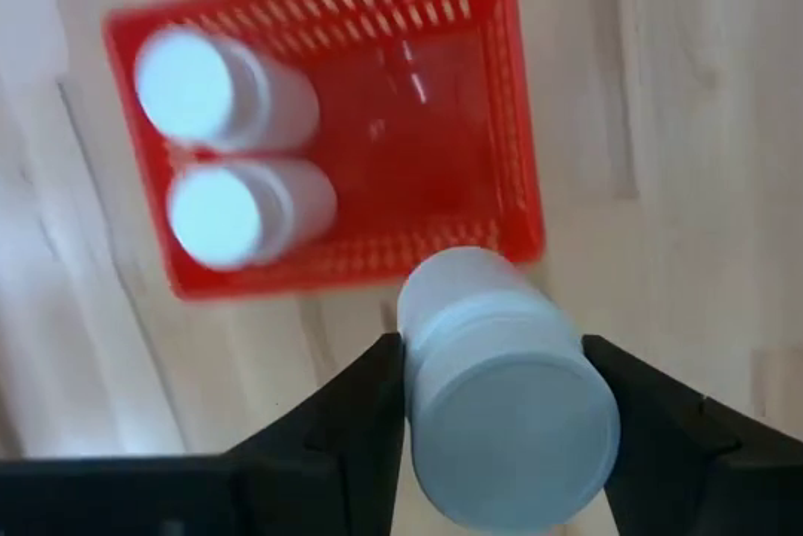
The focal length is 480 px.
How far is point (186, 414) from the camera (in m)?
0.281
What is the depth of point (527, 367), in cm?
7.8
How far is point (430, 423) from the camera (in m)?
0.080
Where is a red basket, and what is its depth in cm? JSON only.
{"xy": [420, 148], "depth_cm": 22.9}
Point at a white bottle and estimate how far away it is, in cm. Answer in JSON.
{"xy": [228, 101], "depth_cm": 16.1}
